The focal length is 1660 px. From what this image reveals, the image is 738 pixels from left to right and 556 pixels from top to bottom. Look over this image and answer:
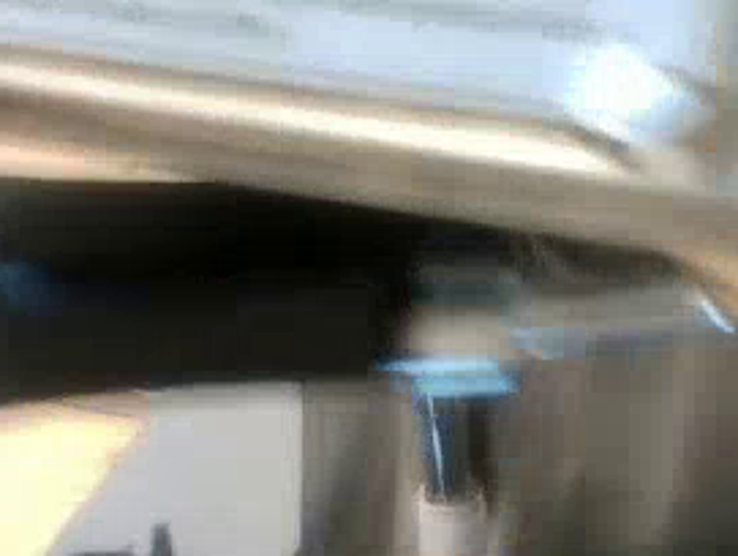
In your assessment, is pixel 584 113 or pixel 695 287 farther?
pixel 695 287

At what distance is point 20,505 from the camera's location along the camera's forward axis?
17.44 inches

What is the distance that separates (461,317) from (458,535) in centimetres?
13.3

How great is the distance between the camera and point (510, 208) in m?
0.13

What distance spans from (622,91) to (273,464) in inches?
10.30

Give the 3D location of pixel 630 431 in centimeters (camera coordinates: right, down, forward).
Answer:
(4.4, 2.6, 27.6)

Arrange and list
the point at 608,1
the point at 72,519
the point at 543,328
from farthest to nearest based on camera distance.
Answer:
the point at 72,519 > the point at 543,328 > the point at 608,1

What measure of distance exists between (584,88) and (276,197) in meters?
0.06

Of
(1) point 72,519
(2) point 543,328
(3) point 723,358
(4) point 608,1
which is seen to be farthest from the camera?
(1) point 72,519

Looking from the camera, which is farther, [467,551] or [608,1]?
[467,551]

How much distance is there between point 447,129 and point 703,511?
0.563 feet

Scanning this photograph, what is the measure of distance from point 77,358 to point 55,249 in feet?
0.04

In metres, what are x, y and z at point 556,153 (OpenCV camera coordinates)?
(0.014, -0.009, 0.123)

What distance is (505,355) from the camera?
0.565 ft

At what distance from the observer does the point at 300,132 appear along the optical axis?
0.424ft

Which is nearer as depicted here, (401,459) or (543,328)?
(543,328)

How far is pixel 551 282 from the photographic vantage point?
6.82 inches

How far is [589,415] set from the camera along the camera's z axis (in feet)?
0.91

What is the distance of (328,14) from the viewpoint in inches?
4.93

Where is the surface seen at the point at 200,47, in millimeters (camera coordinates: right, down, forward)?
(-13, -18, 131)

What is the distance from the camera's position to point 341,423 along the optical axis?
0.30 m

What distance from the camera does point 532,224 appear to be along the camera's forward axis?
0.13m

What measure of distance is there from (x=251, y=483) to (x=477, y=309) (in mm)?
203
